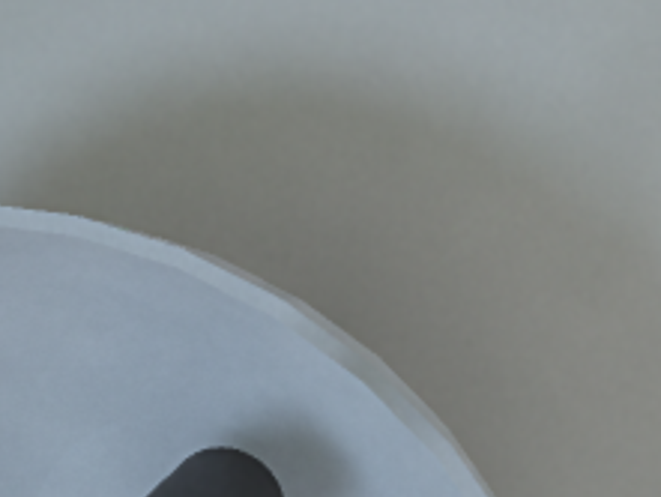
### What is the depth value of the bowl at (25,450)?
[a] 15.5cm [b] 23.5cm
b

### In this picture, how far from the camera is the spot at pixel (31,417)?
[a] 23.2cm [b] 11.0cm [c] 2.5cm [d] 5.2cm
a

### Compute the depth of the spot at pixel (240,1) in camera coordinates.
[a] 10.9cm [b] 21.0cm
b

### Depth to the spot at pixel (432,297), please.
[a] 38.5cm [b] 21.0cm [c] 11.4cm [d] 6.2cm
b

